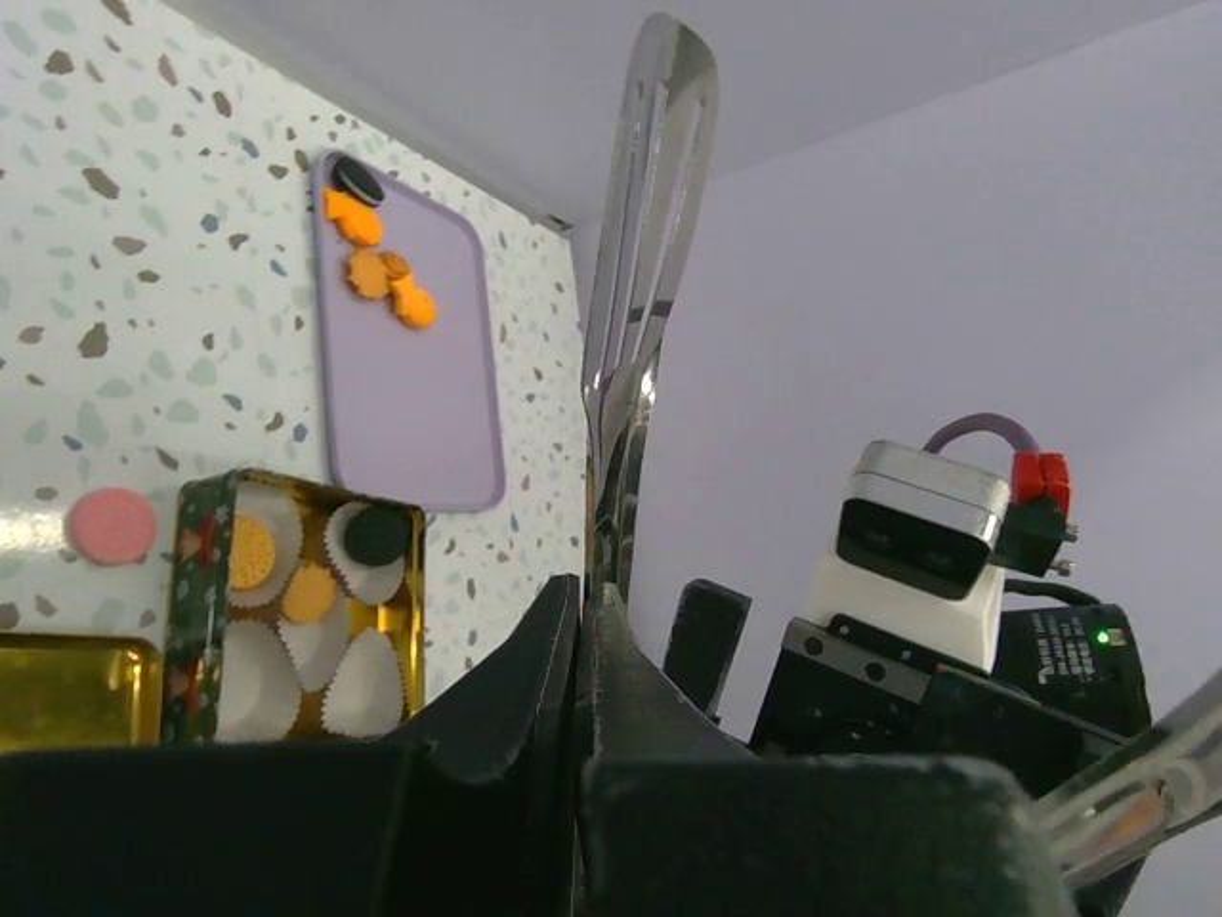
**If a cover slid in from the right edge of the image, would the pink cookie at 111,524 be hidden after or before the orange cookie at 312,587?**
after

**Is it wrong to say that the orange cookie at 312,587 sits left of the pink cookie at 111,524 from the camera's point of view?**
yes

